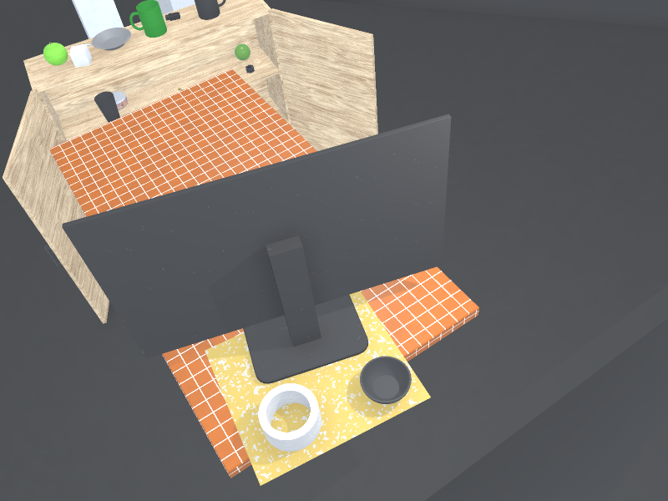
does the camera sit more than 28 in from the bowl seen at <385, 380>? yes
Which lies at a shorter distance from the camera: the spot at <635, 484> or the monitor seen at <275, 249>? The monitor seen at <275, 249> is nearer.
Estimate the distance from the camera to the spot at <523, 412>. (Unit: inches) 17.1 in.
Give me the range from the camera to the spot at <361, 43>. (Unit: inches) It's 85.3 in away.
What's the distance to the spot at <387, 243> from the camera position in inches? Close to 42.1 in.
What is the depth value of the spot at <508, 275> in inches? Somewhere near 94.1 in.
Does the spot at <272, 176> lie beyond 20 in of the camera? yes
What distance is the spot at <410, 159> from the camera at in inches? Roughly 36.9 in.
